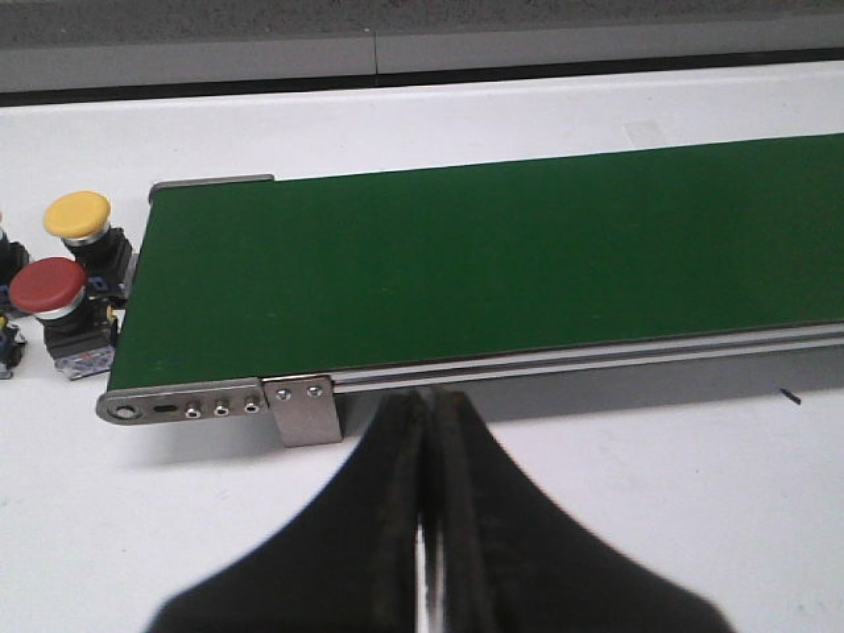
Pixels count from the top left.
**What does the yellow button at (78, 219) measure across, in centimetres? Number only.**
3.8

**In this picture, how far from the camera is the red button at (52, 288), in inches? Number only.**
14.0

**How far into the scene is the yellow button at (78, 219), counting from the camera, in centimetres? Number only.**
39.0

